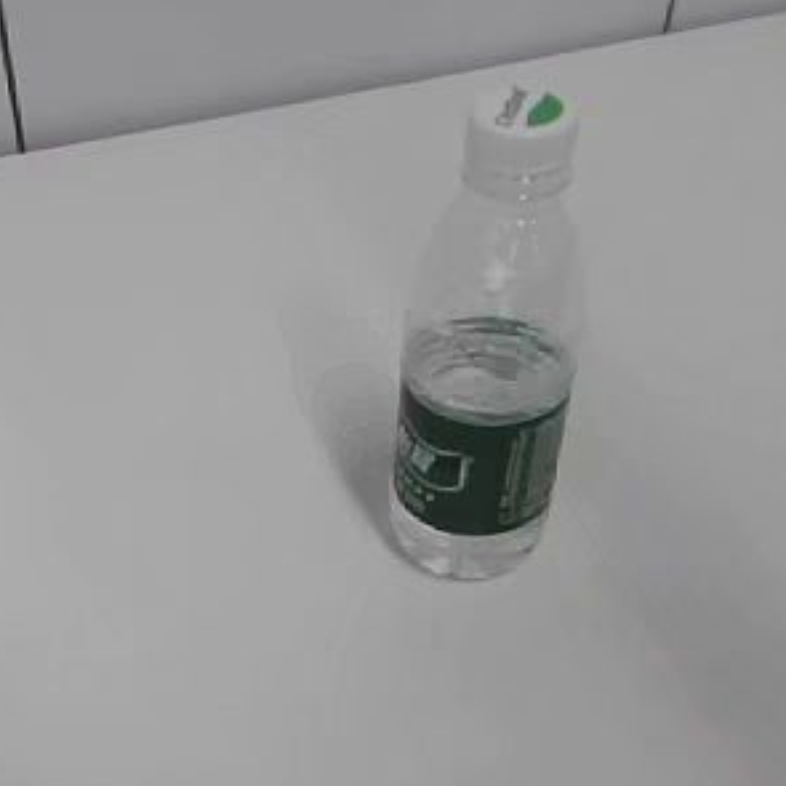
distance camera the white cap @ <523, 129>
Around 36.1 centimeters.
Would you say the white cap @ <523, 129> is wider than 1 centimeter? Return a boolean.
True
